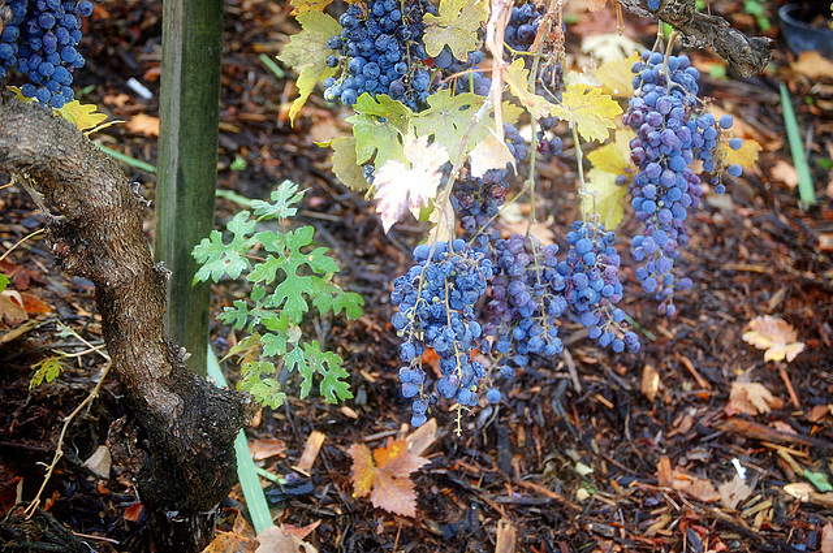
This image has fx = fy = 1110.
The green vine leaf at pixel (310,55) — depth? [inches] Round it. Digits only.

35

Tell me if point (595,104) is nearer to the camera than 15 inches. Answer yes or no.

No

What depth would a depth sensor at the camera report for the ripe grape bunch at pixel (670,165)? [inches] Round it. Digits only.

36

Am I right that the dried brown leaf at pixel (387,475) is closer to the camera than point (181,445), or not? Answer yes or no.

No

Measure the dried brown leaf at pixel (387,475) to the ripe grape bunch at pixel (670,165), straight line. [inches] Round it. Digits only.

16

Does point (158,467) or point (504,443) sit farther from the camera?

point (504,443)

